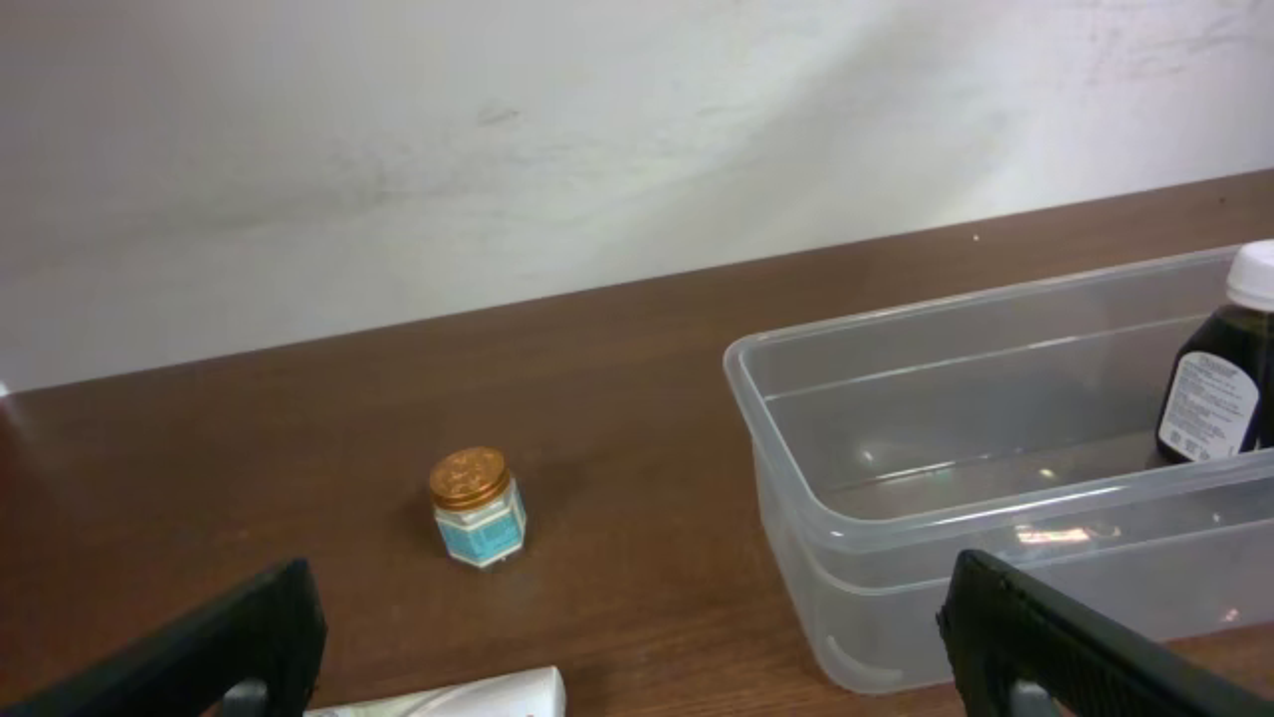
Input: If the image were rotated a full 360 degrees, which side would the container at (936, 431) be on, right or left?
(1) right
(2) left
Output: 1
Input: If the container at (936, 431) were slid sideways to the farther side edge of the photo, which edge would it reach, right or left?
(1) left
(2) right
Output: 1
